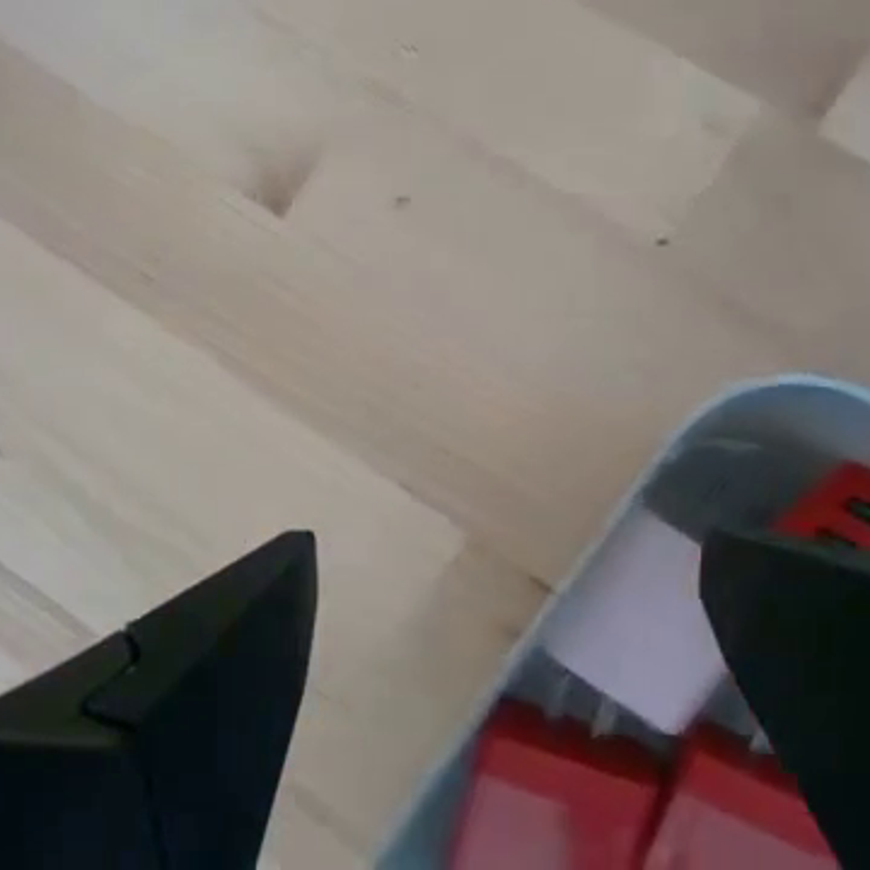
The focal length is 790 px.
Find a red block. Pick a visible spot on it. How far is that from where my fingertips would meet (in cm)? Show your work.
Where the fingertips would meet: pixel (522, 566), depth ≈ 10.9 cm
Red block: pixel (564, 786), depth ≈ 19.2 cm
Ahead = object depth − fingertip depth = 19.2 − 10.9 = 8.3 cm
Right of the fingertips ≈ 1.8 cm
Down from the fingertips ≈ 6.8 cm
Straight-line distance = √(ahead² + right² + down²) = √(8.3² + 1.8² + 6.8²) = 10.9 cm
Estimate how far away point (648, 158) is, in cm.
21.4
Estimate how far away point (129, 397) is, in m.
0.242
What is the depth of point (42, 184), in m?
0.245
